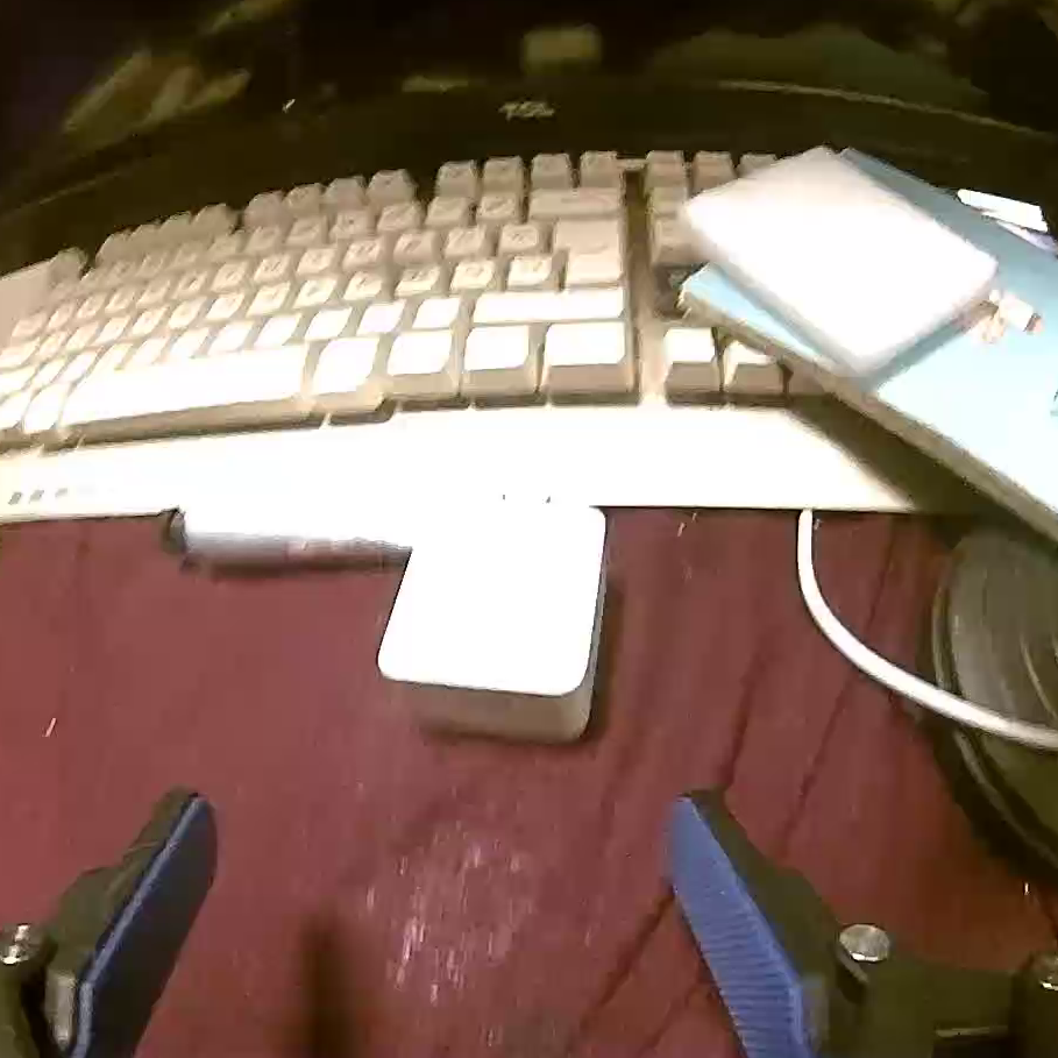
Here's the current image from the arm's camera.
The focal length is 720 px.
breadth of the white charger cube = 5 centimeters.
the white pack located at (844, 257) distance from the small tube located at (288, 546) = 18 centimeters.
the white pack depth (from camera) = 16 centimeters.
